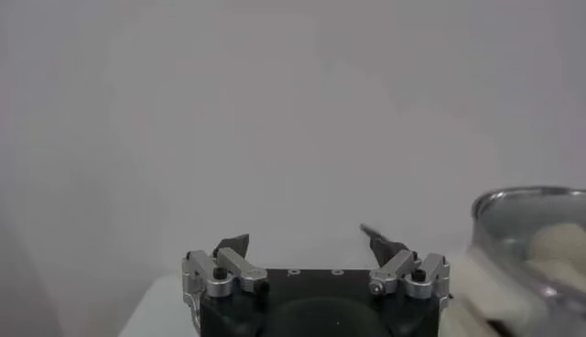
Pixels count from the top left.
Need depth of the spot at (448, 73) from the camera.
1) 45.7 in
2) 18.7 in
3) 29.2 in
2)
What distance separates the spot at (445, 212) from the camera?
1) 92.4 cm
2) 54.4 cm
2)
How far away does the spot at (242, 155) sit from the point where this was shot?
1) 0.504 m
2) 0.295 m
1)
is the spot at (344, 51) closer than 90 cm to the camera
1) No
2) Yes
2)
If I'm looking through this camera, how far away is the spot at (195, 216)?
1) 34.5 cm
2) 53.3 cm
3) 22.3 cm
2)
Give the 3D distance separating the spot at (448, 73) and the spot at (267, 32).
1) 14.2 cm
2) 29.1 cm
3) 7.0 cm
2)
